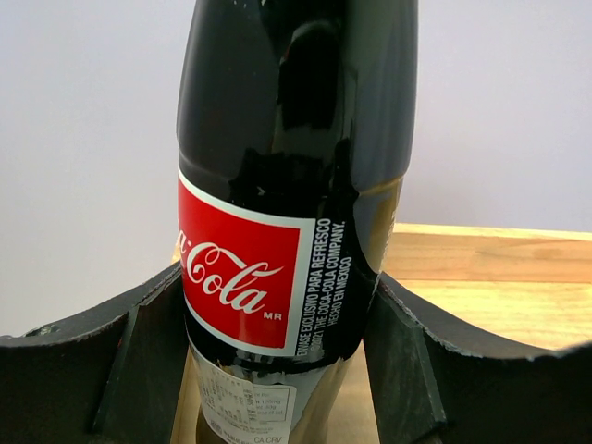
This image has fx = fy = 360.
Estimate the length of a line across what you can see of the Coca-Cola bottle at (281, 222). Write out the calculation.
True size ~ 5.8 cm
Edges: (179, 222), (392, 222)
Size in the image = 392 - 179 = 213 px
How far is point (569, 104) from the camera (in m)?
0.363
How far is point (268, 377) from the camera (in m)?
0.107
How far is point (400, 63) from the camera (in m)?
0.076
